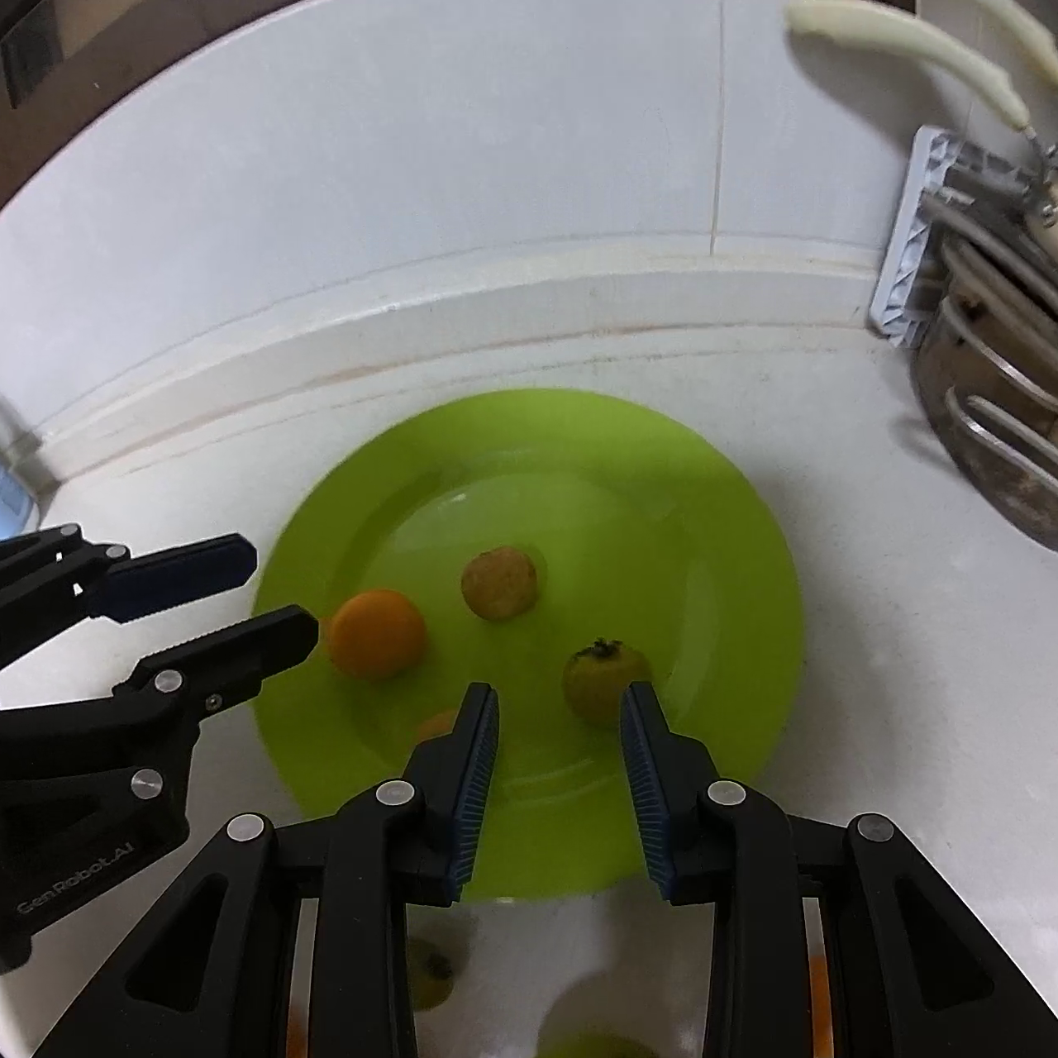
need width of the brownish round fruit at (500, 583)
Around 29 millimetres.

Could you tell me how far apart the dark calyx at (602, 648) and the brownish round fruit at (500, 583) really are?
Around 45 millimetres.

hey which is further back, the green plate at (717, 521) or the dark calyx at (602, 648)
The green plate.

